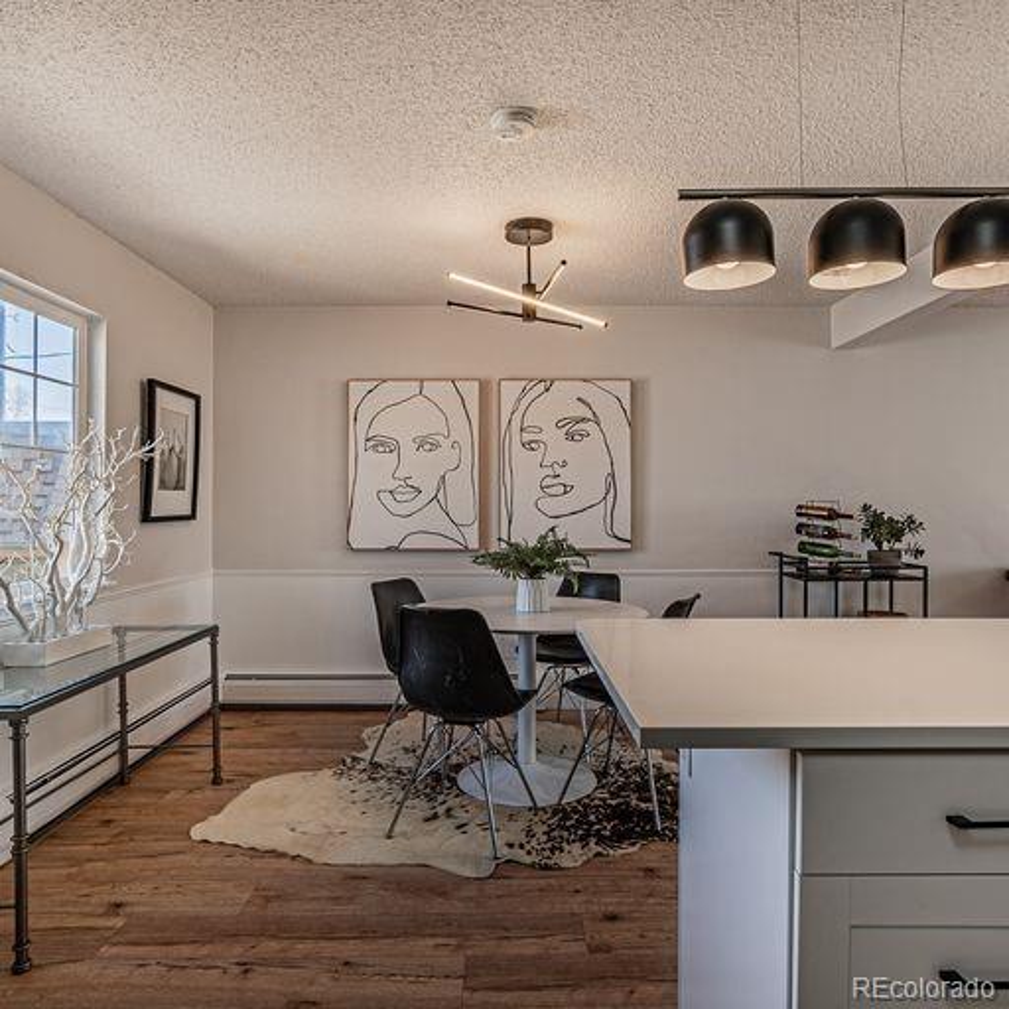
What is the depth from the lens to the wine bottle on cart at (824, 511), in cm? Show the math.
Edges: (794, 508), (854, 516)
Real size across the view ≈ 35.0 cm
Apparent size = √((854 - 794)² + (516 - 508)²) = 61 px
Focal length ≈ 710 px
Depth = focal length · real size / apparent size = 710 · 35.0 / 61 = 407.4 cm
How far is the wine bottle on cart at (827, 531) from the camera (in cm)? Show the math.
Edges: (794, 527), (852, 535)
Real size across the view ≈ 34.0 cm
Apparent size = √((852 - 794)² + (535 - 527)²) = 59 px
Depth = focal length · real size / apparent size = 710 · 34.0 / 59 = 409.2 cm
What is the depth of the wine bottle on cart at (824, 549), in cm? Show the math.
Edges: (796, 545), (851, 555)
Real size across the view ≈ 31.6 cm
Apparent size = √((851 - 796)² + (555 - 545)²) = 56 px
Depth = focal length · real size / apparent size = 710 · 31.6 / 56 = 400.6 cm
